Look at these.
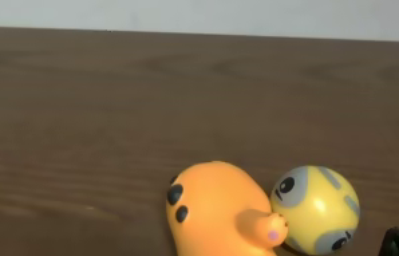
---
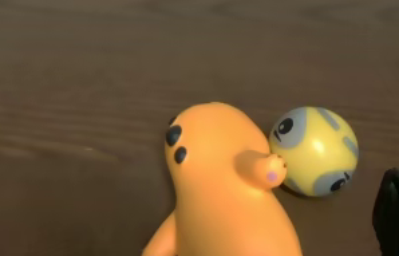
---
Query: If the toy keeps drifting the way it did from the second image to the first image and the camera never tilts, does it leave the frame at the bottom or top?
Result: bottom
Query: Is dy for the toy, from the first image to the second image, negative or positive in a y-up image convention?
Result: positive
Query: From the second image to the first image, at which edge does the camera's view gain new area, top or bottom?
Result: top
